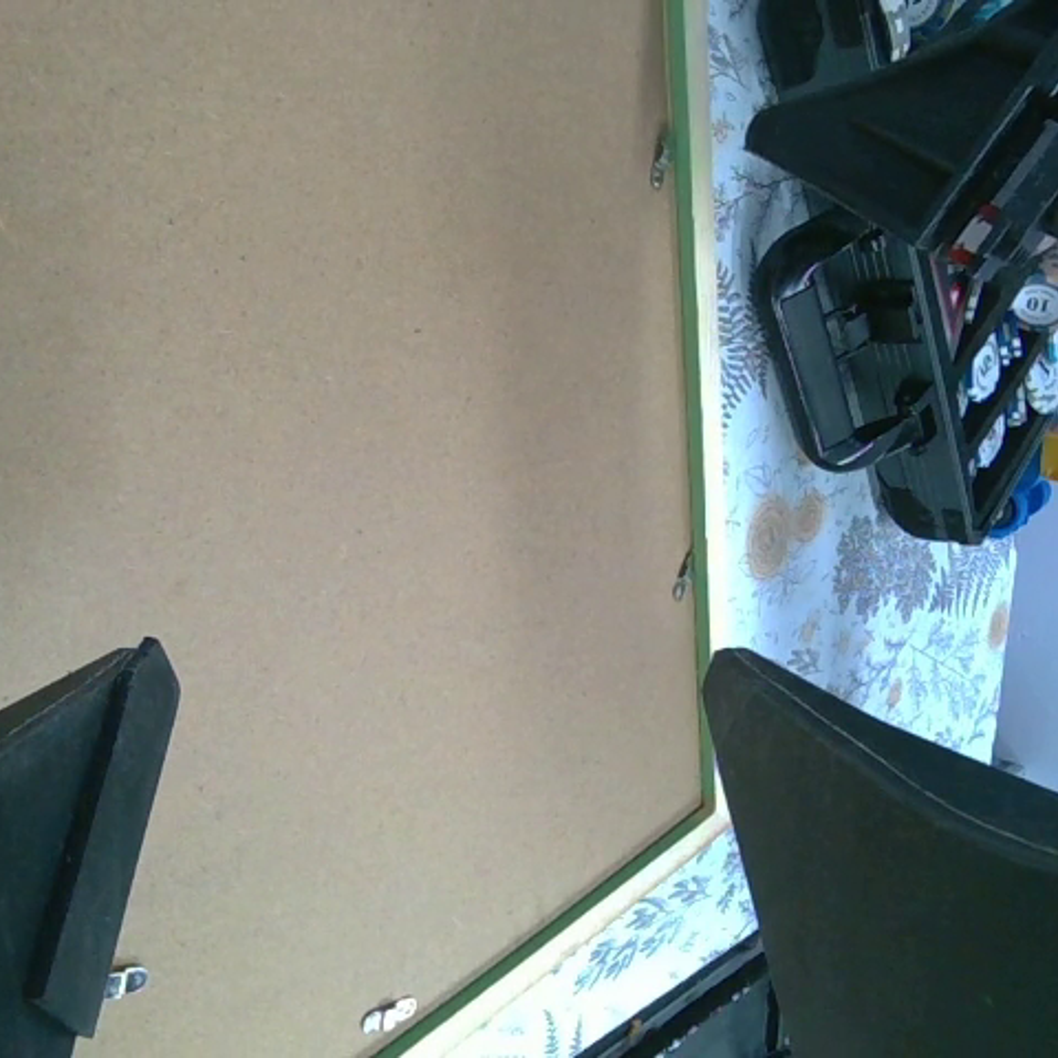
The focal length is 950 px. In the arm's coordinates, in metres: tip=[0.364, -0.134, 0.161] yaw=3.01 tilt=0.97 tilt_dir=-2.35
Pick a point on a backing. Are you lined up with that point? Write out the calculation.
Backing: pixel (285, 397)
Going straight down, the gripper lands at: (96, 548)
Offset right in the image ≈ 0.057 m
Offset up in the image ≈ 0.039 m
Image right, in the arm's axes = (cos(yaw), sin(yaw)) = (cos(3.01), sin(3.01)) = (-0.991, 0.131)
Image up, in the arm's axes = (-sin(yaw), cos(yaw)) = (-0.131, -0.991)
Move = offset right · image right + offset up · image up = 0.057 · (-0.991, 0.131) + 0.039 · (-0.131, -0.991) = (-0.062, -0.031) m
Target = tip + move = (0.364, -0.134) + (-0.062, -0.031) = (0.302, -0.165) m
Length of the move = √((-0.062)² + (-0.031)²) = 0.069 m
Lined up (within 0.02 m)? 0.069 ≥ 0.02, so no
